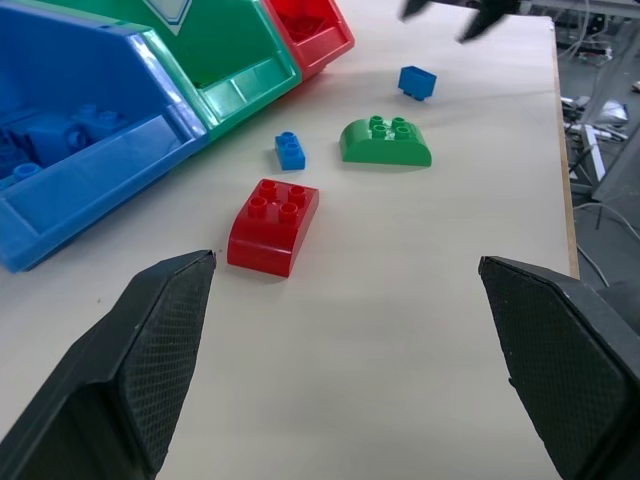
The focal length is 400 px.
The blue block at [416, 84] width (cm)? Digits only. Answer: 2.4
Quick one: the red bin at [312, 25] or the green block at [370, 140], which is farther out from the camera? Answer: red bin
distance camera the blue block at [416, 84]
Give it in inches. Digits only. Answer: 14.0
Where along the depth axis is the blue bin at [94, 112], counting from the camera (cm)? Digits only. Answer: 23.1
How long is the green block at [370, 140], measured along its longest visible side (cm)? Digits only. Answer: 5.7
